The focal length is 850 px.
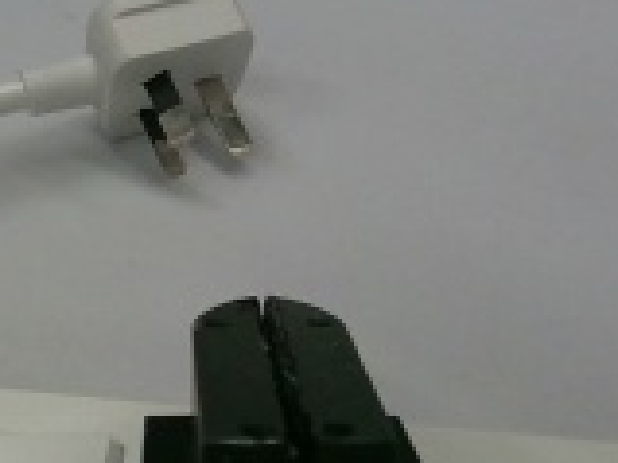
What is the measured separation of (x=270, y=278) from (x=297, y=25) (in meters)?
0.105

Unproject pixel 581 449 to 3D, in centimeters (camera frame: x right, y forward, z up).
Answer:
(3.7, 12.1, -3.0)

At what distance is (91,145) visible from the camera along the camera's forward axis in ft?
0.684

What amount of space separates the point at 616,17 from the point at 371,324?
0.472 feet

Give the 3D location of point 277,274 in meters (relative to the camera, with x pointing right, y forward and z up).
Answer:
(-0.007, 0.178, -0.009)

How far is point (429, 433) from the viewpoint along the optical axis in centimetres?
11.8

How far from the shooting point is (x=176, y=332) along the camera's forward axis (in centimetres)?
16.3

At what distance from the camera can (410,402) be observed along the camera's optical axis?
0.506 feet

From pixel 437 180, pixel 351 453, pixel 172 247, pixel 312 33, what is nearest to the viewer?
pixel 351 453

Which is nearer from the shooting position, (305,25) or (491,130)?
(491,130)

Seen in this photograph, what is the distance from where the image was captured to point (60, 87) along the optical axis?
0.624ft

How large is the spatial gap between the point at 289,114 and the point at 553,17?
0.090 metres

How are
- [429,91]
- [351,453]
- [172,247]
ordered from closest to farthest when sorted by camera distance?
[351,453]
[172,247]
[429,91]

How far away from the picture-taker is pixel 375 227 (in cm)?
19.0

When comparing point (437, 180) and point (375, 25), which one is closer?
point (437, 180)

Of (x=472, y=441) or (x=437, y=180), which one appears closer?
(x=472, y=441)

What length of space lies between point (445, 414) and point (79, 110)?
0.126 m

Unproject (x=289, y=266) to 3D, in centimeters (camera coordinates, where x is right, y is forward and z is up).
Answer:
(-0.5, 18.0, -0.8)

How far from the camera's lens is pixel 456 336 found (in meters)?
0.167

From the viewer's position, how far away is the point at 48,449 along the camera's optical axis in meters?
0.113

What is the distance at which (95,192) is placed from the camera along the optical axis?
7.70 inches

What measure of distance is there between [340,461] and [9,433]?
2.41 inches

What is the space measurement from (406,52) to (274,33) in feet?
0.126
